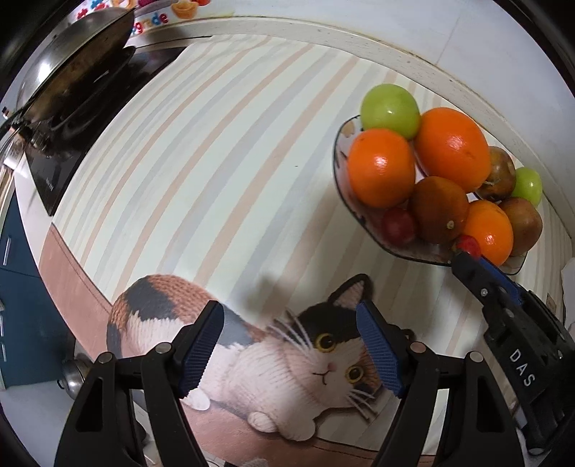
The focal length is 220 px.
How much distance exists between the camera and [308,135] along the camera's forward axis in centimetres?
20.7

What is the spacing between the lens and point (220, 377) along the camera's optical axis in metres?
0.156

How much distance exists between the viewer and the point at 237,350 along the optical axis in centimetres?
16.2

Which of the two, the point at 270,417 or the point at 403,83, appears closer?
the point at 270,417

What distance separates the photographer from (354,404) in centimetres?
14.8

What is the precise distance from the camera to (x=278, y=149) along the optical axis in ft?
0.667

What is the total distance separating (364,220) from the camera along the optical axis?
15.7 centimetres

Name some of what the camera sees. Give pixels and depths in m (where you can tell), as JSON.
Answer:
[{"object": "wok", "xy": [79, 60]}, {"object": "red fruit", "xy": [468, 244], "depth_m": 0.133}, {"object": "plate", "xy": [340, 168], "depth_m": 0.167}, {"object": "black stove", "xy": [47, 168]}, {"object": "cat-print mat", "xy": [316, 363], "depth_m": 0.158}, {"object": "striped cloth", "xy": [201, 151], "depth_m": 0.205}]

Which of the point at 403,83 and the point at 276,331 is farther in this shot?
the point at 403,83

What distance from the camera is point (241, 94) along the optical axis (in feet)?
0.738

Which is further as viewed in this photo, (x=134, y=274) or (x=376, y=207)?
(x=134, y=274)

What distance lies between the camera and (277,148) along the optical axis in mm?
203

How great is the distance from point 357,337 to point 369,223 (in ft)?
0.303

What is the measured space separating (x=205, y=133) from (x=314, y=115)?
123mm

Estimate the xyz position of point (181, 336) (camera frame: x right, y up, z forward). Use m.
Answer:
(-0.044, -0.039, 0.078)

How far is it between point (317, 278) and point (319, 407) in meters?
0.114

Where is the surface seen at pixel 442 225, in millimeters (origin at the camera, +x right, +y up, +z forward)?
(109, 13, 129)
